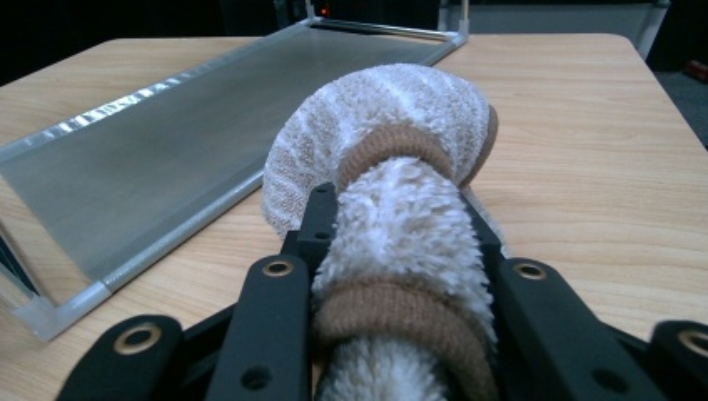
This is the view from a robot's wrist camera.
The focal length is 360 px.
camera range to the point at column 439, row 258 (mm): 71
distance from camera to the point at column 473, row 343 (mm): 63
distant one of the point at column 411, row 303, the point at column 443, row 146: point at column 443, row 146
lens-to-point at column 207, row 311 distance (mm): 191
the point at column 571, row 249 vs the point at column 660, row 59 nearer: point at column 571, row 249
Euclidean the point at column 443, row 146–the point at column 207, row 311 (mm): 154
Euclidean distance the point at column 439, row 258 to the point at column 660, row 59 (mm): 2098
